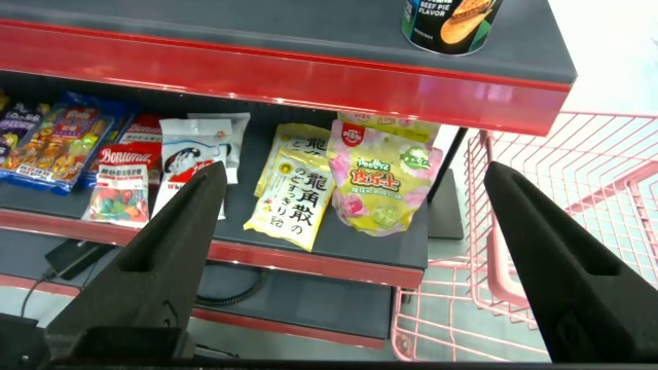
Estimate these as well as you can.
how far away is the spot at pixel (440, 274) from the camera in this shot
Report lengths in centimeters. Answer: Roughly 110.7 centimeters
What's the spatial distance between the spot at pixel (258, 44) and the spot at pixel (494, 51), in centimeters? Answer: Roughly 17.4 centimeters
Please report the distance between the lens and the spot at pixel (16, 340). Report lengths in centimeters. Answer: Roughly 28.0 centimeters
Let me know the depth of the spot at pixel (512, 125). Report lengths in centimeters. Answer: Roughly 25.9 centimeters
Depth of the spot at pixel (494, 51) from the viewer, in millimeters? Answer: Roughly 248 millimeters
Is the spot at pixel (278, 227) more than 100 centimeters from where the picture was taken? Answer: Nope
